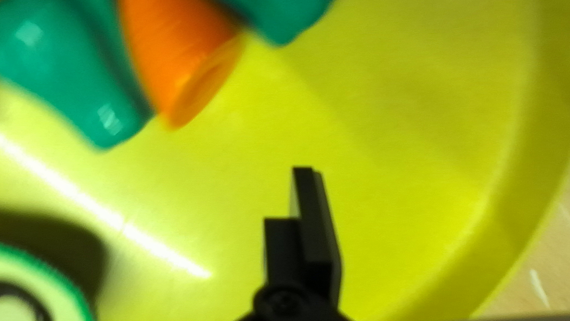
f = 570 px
which of the point at (79,276) and the orange carrot @ (170,36) does the camera see from farther away
Use a full sentence. Given the point at (79,276) and the orange carrot @ (170,36), the farther one from the lens is the point at (79,276).
Is the point at (177,232) further back in the scene than the point at (297,212)? yes
Give me the range from the camera to the point at (358,168). Use a full sentence. The range from the camera to the point at (358,168) is 22.2 cm.
what is distance of the point at (414,57) to the camera
Use a full sentence. The camera sees the point at (414,57) at a depth of 21.1 cm.
Please determine how far apart the point at (79,276) and the orange carrot @ (170,36) are. Use a full sentence. The real-world distance between the point at (79,276) and the orange carrot @ (170,36) is approximately 10.5 cm.
What depth would a depth sensor at the camera report for the point at (7,171)? Use a full sentence. The distance from the camera to the point at (7,171) is 19.9 cm.
So how far away from us is the point at (366,208) in this picture? Use a full sentence. The depth of the point at (366,208) is 22.8 cm.
What is the Euclidean distance between the point at (358,168) and the point at (366,208)? Use a full sentence. The segment joining the point at (358,168) and the point at (366,208) has a length of 1.7 cm.
